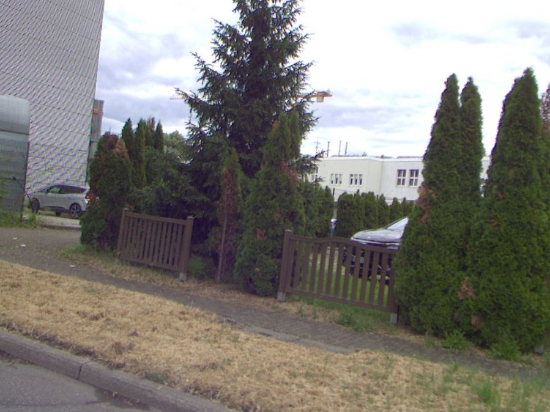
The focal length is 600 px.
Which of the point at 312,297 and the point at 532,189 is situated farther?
the point at 312,297

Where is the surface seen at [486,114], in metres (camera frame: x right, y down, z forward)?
(2.98, -1.25, 8.71)

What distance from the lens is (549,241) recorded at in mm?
7894

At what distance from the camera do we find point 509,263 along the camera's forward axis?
25.4 feet

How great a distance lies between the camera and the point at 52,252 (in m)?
13.7

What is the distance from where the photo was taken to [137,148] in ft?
51.8

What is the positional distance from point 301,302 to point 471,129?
365cm

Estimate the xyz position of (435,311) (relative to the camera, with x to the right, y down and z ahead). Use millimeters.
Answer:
(2168, 1375, 8218)

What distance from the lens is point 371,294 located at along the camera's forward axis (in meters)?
10.7

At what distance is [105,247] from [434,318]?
771 centimetres

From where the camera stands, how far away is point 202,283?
10836 mm

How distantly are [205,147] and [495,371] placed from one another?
7.07 metres

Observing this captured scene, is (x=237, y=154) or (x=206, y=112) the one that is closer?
(x=237, y=154)

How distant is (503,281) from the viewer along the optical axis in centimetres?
775

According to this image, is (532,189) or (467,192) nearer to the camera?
(532,189)

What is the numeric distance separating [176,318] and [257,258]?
3.05 meters

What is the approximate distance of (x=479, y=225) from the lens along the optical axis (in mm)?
8081

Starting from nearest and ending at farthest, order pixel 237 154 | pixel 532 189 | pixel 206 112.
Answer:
pixel 532 189 < pixel 237 154 < pixel 206 112

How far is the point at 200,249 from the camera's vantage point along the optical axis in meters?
11.8

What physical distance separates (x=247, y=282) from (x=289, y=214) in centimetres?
131

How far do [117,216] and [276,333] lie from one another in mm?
6538

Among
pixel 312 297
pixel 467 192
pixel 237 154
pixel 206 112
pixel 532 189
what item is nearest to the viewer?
pixel 532 189

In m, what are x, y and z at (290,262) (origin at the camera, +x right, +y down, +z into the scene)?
(0.24, 0.88, 9.73)
